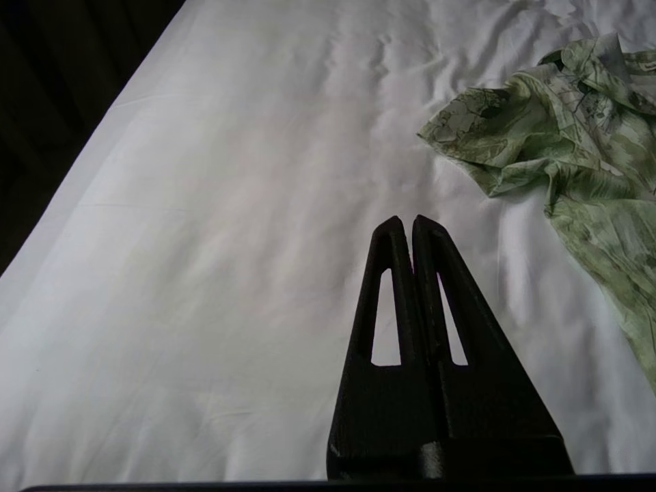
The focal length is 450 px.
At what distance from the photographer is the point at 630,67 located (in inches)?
21.25

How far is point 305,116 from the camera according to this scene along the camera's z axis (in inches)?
18.75

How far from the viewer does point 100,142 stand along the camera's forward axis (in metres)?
0.426

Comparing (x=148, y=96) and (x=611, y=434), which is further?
(x=148, y=96)

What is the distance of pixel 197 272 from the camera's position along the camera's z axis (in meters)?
0.369

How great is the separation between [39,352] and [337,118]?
33.6cm

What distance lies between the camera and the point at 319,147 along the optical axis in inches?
17.59

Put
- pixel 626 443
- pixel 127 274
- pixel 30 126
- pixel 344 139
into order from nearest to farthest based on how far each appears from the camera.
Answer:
pixel 626 443 < pixel 127 274 < pixel 344 139 < pixel 30 126

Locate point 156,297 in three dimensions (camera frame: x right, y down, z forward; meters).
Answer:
(-0.132, 0.041, 0.357)

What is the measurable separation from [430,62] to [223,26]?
10.55 inches

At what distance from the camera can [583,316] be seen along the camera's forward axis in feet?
1.079

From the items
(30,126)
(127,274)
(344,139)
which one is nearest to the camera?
(127,274)

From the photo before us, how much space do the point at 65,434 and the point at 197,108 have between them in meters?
0.315

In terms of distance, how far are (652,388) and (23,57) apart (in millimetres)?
1439

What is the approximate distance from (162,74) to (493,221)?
1.247 ft

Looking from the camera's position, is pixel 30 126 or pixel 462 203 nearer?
pixel 462 203

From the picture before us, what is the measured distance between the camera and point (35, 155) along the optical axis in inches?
47.51

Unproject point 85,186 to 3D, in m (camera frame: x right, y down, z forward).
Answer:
(-0.201, -0.049, 0.389)

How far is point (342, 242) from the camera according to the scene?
0.379 meters

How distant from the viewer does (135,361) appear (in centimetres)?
32.6

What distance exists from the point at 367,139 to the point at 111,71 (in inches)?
44.31

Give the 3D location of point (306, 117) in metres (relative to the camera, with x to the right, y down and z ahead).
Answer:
(-0.021, -0.136, 0.475)

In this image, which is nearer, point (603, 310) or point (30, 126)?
point (603, 310)
